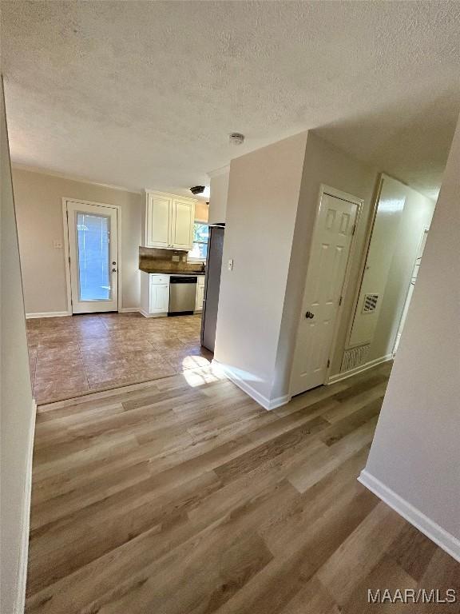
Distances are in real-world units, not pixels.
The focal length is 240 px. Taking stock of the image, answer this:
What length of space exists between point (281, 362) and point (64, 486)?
1.82 meters

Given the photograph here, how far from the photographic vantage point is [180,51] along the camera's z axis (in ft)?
4.04

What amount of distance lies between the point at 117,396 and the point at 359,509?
209 centimetres

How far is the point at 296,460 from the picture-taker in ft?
5.94

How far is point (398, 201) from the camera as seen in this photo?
110 inches

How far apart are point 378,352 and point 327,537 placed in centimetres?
285

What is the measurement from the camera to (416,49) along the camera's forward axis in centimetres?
108

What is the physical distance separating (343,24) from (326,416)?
2.62 meters

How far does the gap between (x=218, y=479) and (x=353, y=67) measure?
8.15 ft

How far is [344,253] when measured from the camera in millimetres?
2473

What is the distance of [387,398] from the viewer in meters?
1.57

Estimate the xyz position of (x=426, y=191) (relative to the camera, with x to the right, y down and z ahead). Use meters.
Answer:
(2.46, -1.44, 3.03)

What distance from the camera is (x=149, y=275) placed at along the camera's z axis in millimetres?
4691

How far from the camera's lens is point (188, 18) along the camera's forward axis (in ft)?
3.46

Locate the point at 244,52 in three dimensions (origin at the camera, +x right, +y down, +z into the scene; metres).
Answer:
(0.07, -1.26, 1.20)

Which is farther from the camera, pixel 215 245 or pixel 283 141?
pixel 215 245

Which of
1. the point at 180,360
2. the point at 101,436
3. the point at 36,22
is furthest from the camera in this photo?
the point at 180,360

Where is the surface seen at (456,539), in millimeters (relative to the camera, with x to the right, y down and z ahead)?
(1232, 1262, 1319)

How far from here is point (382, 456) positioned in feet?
5.27

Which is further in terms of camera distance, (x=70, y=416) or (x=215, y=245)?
(x=215, y=245)

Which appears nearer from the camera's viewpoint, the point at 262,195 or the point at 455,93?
the point at 455,93

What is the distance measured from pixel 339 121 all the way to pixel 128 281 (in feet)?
14.8

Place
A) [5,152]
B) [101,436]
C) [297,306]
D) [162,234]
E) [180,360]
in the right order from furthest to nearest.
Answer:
[162,234]
[180,360]
[297,306]
[101,436]
[5,152]
